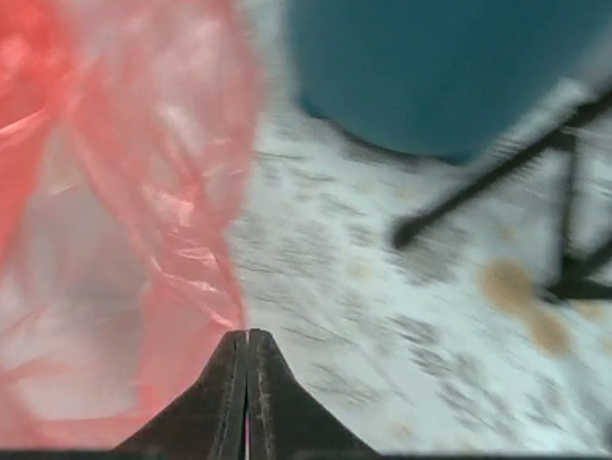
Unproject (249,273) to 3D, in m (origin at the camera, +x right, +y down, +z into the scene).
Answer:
(-0.037, 0.029, 0.406)

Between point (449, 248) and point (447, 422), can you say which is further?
point (449, 248)

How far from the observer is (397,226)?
17.14 inches

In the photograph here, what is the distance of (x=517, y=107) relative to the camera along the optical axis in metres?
0.400

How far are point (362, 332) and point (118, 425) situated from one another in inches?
6.30

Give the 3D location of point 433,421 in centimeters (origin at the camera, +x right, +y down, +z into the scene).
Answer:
(7.7, 11.6, 37.8)

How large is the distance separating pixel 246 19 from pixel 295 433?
0.476 metres

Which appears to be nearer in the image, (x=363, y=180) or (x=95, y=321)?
(x=95, y=321)

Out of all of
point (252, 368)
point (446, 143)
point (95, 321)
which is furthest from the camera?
point (446, 143)

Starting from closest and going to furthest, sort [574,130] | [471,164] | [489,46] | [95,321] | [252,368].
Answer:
[252,368]
[574,130]
[489,46]
[95,321]
[471,164]

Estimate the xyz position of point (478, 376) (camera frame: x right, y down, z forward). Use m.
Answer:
(0.108, 0.093, 0.397)

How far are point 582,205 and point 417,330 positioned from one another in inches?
6.72

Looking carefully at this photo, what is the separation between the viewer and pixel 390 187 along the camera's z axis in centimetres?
45.6

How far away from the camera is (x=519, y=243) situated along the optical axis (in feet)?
1.478

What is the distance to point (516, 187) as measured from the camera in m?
0.473

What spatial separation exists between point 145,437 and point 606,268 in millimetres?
354

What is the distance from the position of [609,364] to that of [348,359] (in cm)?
17.3

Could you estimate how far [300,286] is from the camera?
407 mm

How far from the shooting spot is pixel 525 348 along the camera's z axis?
0.412 meters

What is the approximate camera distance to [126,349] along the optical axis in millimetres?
365

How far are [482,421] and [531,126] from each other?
0.792 ft

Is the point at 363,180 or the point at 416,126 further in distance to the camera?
the point at 363,180

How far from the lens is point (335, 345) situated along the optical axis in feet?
1.284
